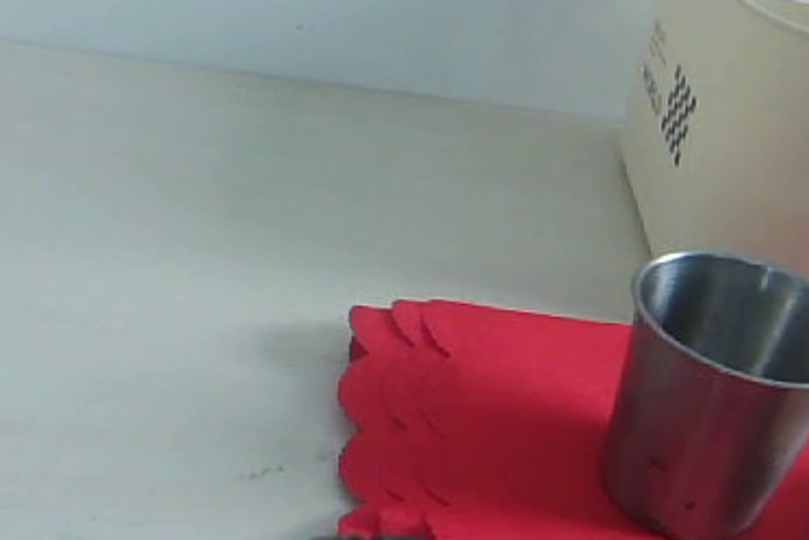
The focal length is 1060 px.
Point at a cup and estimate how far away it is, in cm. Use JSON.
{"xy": [747, 326], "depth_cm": 36.0}
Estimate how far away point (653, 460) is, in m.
0.34
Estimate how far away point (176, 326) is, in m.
0.43
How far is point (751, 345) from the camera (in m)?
0.36
